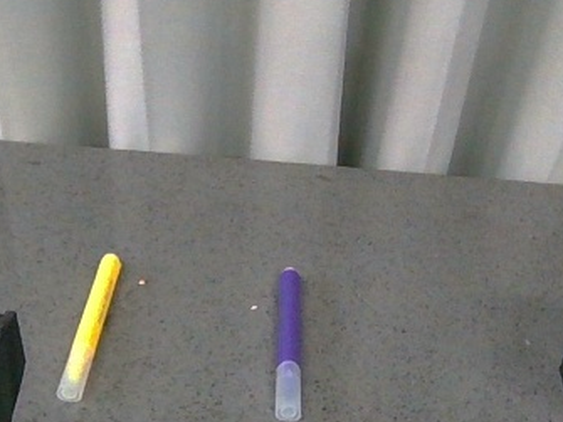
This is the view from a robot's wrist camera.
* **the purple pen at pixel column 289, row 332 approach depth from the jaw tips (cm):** 26.8
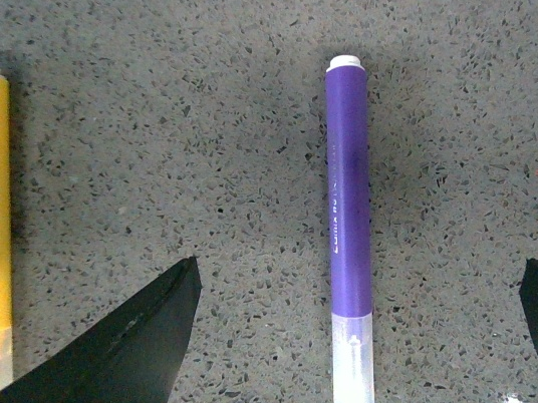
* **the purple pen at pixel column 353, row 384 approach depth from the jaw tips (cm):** 1.4
